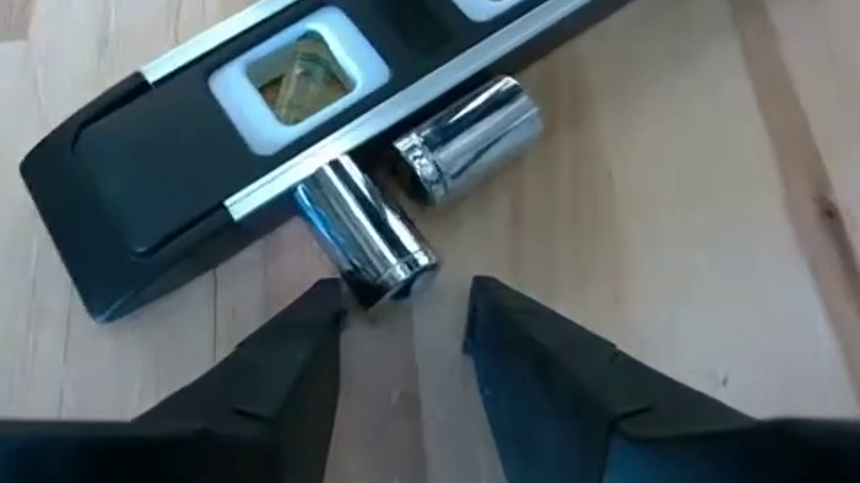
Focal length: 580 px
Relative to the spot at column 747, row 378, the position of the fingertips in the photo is higher.
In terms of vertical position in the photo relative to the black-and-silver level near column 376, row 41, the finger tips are further down.
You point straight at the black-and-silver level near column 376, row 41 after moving 0.007 m left and 0.047 m up.
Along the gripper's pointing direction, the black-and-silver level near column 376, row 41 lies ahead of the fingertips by 0.023 m.
